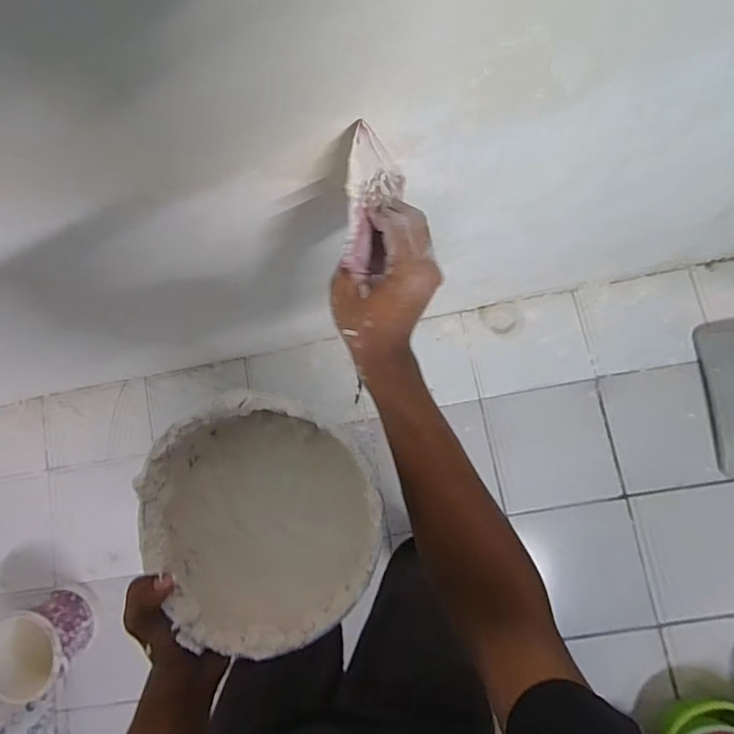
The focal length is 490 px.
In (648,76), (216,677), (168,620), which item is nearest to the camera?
(168,620)

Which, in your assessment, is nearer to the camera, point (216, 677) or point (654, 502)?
point (216, 677)

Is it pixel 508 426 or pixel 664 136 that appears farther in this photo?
pixel 508 426

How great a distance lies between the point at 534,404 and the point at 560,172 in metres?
0.563

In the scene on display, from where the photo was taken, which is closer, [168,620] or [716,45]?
[168,620]

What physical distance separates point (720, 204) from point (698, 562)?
81.7 cm

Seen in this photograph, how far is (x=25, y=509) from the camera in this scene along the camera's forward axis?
127.4 cm

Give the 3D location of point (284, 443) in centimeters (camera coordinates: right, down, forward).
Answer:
(-7.8, 6.9, 46.0)

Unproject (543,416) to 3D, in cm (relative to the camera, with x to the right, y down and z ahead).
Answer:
(43.4, 11.6, 128.1)

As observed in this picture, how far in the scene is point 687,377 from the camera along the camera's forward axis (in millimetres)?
1266

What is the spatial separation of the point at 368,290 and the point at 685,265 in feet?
3.859

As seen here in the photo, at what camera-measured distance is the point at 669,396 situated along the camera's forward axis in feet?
4.267

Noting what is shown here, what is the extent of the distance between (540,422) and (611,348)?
25.4 cm

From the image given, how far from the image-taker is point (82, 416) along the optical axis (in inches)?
49.44

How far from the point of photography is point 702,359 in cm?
123.8

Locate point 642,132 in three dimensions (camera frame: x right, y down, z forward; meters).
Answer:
(0.596, -0.513, 1.072)

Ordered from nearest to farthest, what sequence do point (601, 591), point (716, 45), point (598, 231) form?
1. point (716, 45)
2. point (598, 231)
3. point (601, 591)

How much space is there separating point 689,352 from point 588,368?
235 millimetres

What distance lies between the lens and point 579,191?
3.793ft

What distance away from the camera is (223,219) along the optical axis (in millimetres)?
439

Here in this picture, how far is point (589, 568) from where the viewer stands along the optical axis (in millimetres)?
1341

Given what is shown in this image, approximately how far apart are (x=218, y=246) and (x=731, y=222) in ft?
3.765

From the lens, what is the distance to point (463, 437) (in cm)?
131.2
